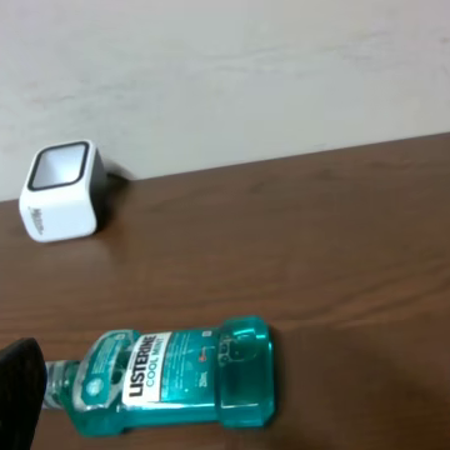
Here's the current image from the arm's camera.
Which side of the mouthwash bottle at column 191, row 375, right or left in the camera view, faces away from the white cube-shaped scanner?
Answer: right
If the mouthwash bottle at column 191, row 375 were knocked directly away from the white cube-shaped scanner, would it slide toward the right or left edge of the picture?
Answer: right
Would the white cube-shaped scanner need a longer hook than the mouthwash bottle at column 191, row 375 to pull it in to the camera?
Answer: yes
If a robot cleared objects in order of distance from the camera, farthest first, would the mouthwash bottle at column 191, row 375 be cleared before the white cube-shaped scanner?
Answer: no
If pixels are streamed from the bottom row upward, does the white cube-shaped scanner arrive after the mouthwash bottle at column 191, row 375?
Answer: yes
